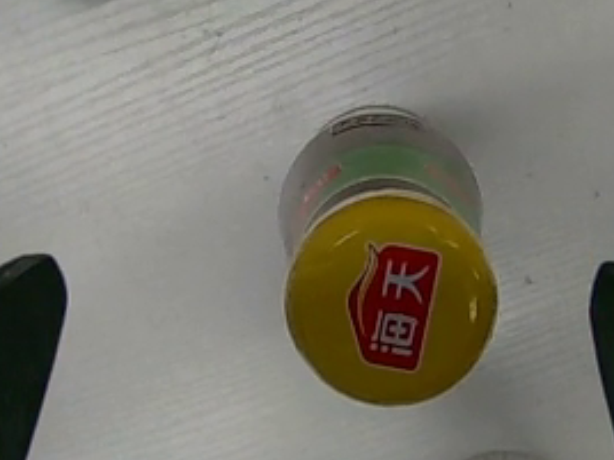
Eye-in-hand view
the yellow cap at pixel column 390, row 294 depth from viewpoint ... 5.3 inches
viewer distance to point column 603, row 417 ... 13.0 inches
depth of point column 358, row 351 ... 5.4 inches
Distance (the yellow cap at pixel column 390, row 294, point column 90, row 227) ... 8.5 inches
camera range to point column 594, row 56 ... 12.2 inches
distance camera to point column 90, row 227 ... 13.0 inches
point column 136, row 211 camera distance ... 12.9 inches
